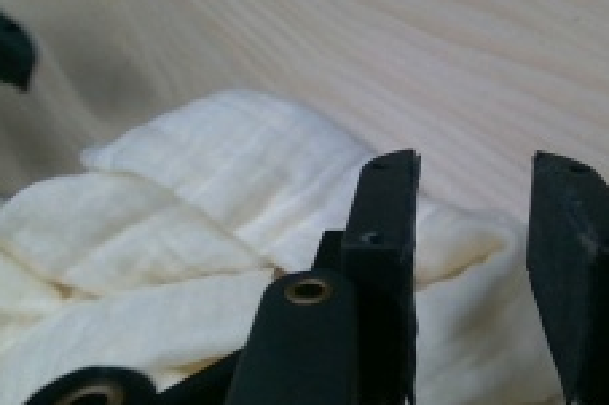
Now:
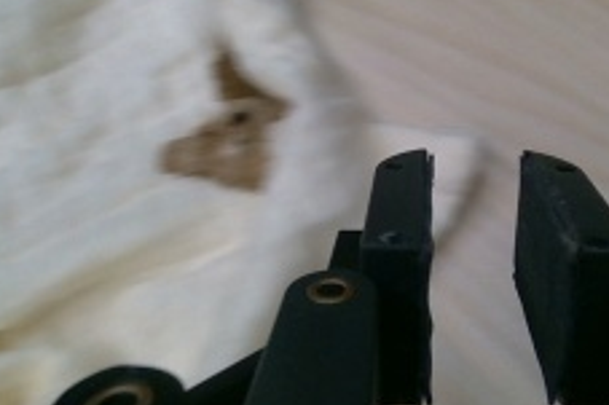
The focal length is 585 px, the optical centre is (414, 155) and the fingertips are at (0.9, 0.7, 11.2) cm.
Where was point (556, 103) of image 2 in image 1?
out of view
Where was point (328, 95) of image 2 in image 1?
[449, 125]
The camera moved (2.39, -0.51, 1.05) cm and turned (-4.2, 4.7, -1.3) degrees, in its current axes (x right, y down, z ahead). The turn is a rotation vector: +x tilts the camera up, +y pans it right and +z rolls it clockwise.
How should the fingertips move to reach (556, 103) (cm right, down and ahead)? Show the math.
Match in image 1: out of view, so can't triangulate
Depth ≈ 18.5 cm
Right of the camera = (x − centre x) × depth ÷ focal length = (556 − 414) × 18.5 ÷ 585 = 4.5 cm
Down from the camera = (y − centre y) × depth ÷ focal length = (103 − 155) × 18.5 ÷ 585 = -1.6 cm
From the fingertips = (right, down, depth) − fingertips = (4.5, -1.6, 18.5) − (0.9, 0.7, 11.2) = (3.6, -2.3, 7.3) cm
Between the fingers? no
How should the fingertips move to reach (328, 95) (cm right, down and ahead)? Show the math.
Match in image 1: (449, 125)
Lens distortion: small
Without the rotation = (449, 125) rotated by (4.2, -4.7, 1.3) degrees = (402, 82)
Disparity in x = 402 − 328 = 74 px
Pixels from centre = 402 − 414 = -12 px
Depth = (focal length × move right − pixels from centre × move ahead) ÷ disparity = (585 × 2.39 − (-12) × 1.05) ÷ 74 = (1398.15 − (-12.6)) ÷ 74 = 1410.75 ÷ 74 = 19.1 cm
Right of the camera = (x − centre x) × depth ÷ focal length = (328 − 414) × 19.1 ÷ 585 = -2.8 cm
Down from the camera = (y − centre y) × depth ÷ focal length = (95 − 155) × 19.1 ÷ 585 = -2.0 cm
From the fingertips = (right, down, depth) − fingertips = (-2.8, -2.0, 19.1) − (0.9, 0.7, 11.2) = (-3.7, -2.7, 7.9) cm
Between the fingers? no
